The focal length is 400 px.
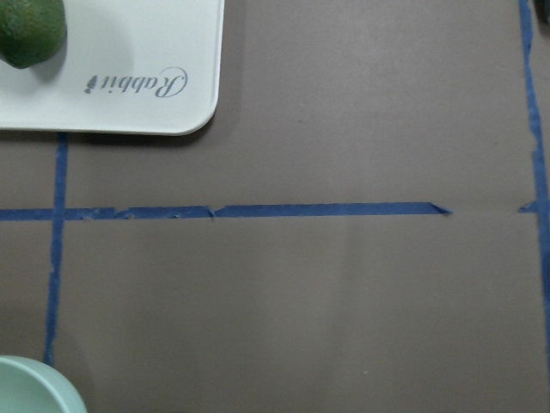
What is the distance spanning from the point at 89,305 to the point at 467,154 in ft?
1.10

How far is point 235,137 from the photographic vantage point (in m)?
0.34

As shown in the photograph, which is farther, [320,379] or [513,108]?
[513,108]

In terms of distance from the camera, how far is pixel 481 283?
0.32m

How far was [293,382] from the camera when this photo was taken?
1.024ft

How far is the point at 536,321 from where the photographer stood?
1.024ft

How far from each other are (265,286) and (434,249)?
13.9 centimetres

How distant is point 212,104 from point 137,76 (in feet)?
0.24

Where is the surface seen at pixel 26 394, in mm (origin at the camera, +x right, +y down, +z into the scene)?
(-193, 146, 304)

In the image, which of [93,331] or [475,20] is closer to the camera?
[93,331]

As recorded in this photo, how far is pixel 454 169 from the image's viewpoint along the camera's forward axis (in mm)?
328

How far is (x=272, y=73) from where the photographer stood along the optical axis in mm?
343

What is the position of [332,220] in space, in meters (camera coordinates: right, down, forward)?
(0.046, 0.013, 0.326)

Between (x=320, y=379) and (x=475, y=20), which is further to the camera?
(x=475, y=20)

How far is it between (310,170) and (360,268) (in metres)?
0.09

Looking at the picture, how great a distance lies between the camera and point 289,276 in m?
0.32

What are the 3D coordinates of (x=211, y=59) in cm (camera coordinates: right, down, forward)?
(-5.6, -12.6, 34.4)

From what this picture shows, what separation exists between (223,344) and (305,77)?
0.23m

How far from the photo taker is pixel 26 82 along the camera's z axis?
1.138ft

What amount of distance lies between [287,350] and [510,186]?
0.23m

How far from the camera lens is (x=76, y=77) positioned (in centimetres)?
34.6
